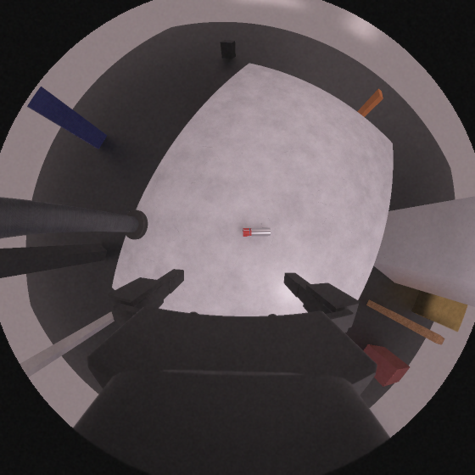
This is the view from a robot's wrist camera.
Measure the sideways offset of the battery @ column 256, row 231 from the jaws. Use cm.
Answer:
right by 5.4 centimetres
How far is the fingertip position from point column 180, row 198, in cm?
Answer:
33.8 centimetres
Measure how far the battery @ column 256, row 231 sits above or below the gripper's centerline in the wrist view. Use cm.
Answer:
up by 4.2 centimetres
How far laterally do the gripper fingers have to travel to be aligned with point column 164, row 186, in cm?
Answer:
left by 20.8 centimetres
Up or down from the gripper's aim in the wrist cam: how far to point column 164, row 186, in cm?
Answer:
up by 17.9 centimetres
